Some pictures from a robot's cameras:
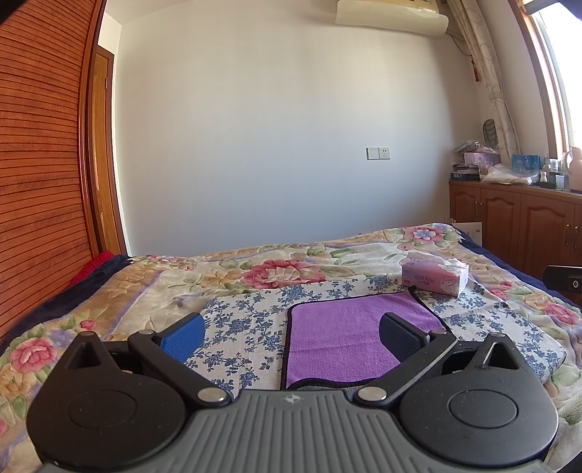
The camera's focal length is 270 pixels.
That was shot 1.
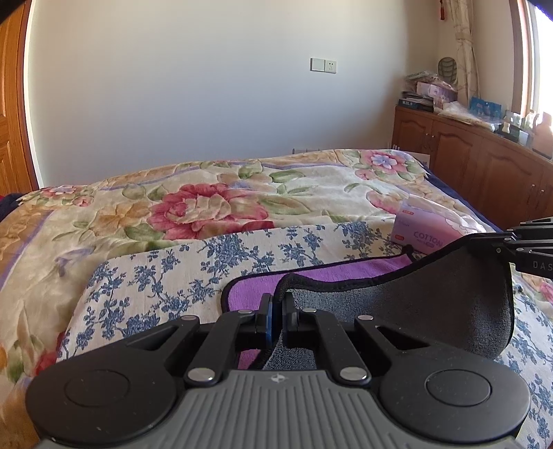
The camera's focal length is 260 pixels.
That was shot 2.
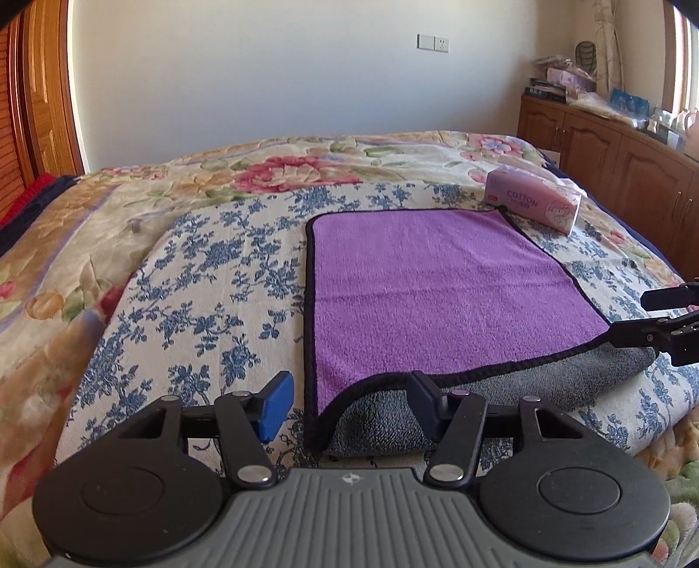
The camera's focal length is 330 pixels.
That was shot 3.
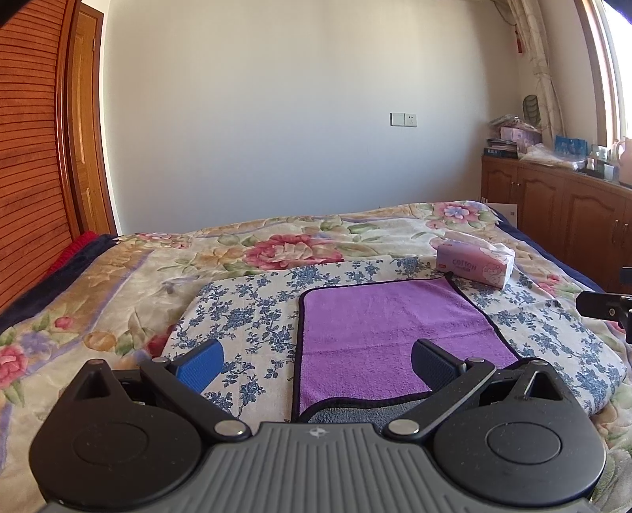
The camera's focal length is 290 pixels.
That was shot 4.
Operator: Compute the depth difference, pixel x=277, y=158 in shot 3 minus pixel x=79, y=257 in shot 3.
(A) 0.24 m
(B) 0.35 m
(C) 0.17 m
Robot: B
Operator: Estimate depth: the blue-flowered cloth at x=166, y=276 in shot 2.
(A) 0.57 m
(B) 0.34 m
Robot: B
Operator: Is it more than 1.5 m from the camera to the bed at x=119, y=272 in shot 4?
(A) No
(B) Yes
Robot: A
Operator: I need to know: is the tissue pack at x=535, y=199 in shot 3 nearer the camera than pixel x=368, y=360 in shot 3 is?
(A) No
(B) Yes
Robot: A
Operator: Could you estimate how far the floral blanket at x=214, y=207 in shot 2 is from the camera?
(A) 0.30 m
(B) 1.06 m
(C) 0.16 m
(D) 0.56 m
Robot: D
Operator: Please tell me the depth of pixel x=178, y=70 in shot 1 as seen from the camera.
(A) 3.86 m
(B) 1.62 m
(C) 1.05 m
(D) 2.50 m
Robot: B
